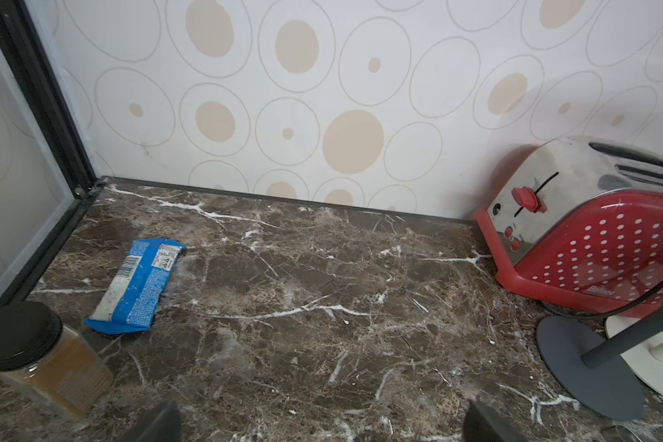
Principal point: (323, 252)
Using a camera-centered coordinate system with x right, y down, z forward, where is the spice jar, in millimetres?
Answer:
(-190, 62, 190)
Please provide the x, y, z coordinates, in millimetres, of the blue wrapper in a frame centered at the closed fingertips of the gripper and aligned with the camera (x right, y down, z forward).
Answer:
(-211, 6, 211)
